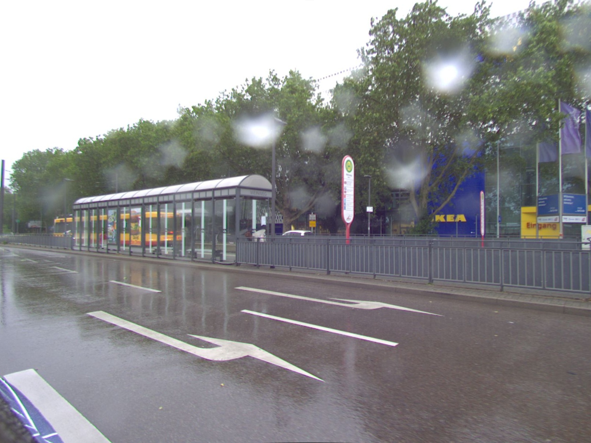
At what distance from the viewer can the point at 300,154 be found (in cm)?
3937

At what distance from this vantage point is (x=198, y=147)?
123ft

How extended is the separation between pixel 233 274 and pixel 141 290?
8.01 m

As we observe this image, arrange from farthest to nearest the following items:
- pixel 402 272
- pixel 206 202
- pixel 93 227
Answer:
pixel 93 227 → pixel 206 202 → pixel 402 272

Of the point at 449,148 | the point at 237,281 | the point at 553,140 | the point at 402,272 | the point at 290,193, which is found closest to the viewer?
the point at 402,272

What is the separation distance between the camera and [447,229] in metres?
56.2

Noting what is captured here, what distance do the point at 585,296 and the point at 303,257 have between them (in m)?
6.45

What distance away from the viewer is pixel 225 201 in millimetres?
13082

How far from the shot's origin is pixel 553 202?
2680 cm

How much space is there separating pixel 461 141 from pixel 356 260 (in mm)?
26307

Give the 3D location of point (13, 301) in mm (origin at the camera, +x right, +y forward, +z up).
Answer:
(-5825, 7892, -1610)

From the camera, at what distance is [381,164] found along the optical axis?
29.0m

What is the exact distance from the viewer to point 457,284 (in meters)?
7.64

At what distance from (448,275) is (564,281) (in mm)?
2004

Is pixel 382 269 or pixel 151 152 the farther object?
pixel 151 152

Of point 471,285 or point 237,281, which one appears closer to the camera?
point 471,285

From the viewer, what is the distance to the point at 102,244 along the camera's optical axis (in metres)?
20.8

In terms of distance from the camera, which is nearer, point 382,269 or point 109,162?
point 382,269

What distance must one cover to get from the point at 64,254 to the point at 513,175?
3681 centimetres

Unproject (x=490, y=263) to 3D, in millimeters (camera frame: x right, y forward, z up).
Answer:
(3816, 7042, -794)

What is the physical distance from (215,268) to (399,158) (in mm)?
20554

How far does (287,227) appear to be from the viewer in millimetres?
45855

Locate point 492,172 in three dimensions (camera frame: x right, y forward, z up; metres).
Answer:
(18.93, 34.58, 4.58)
